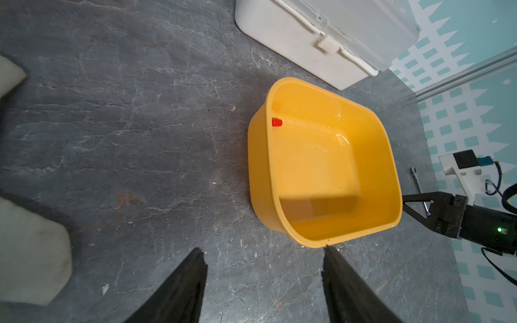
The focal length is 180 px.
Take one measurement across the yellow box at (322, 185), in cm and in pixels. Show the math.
Physical size: about 16.3 cm
Opposite edges: (299, 80), (336, 243)
Apparent size = sqrt((336 - 299)^2 + (243 - 80)^2) = 167 px
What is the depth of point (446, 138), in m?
0.648
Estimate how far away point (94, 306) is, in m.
0.126
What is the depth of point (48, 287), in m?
0.111
